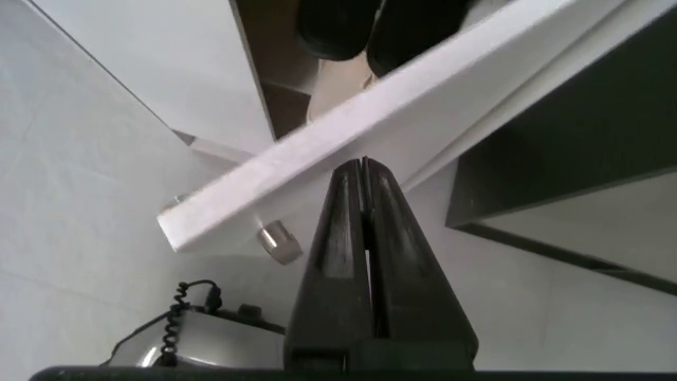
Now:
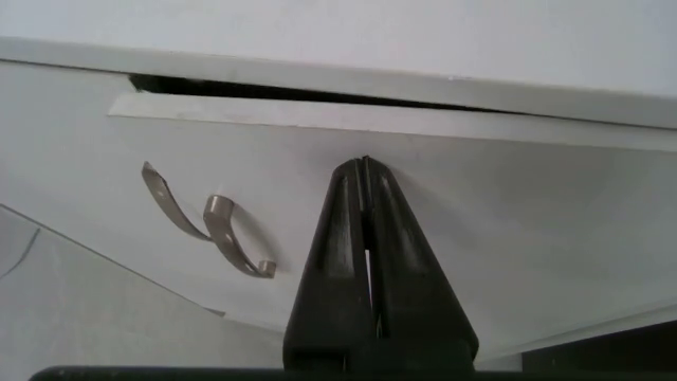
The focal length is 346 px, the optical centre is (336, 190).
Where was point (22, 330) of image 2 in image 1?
out of view
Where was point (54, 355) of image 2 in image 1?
[24, 153]
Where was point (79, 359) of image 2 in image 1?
[51, 160]
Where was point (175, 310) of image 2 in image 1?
[142, 129]
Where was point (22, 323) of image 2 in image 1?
out of view
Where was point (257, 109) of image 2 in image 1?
out of view
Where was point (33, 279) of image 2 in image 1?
out of view
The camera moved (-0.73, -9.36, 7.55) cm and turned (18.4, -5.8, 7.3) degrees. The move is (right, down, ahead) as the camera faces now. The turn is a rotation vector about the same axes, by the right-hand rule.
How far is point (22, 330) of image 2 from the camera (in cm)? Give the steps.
Same point in image 1: out of view, so can't triangulate
Depth by eye ≈ 76.9 cm
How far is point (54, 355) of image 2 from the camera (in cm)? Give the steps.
Same point in image 1: (24, 153)
Lens distortion: small
Corrected for the turn = (24, 153) rotated by (-18.4, 5.8, -7.3) degrees = (78, 300)
Shift in y = 300 − 355 = -55 px
Pixels from centre = 300 − 190 = 110 px
Depth = (focal length × move down − pixels from centre × move ahead) ÷ shift = (346 × (-9.36) − 110 × 7.55) ÷ (-55) = (-3238.56 − 830.5) ÷ (-55) = -4069.06 ÷ (-55) = 74.0 cm
